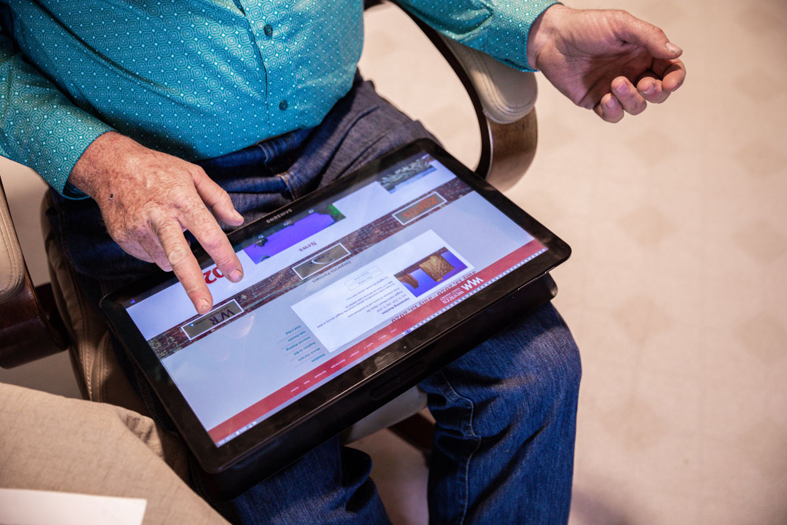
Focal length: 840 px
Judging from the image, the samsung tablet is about 16.3 inches long.
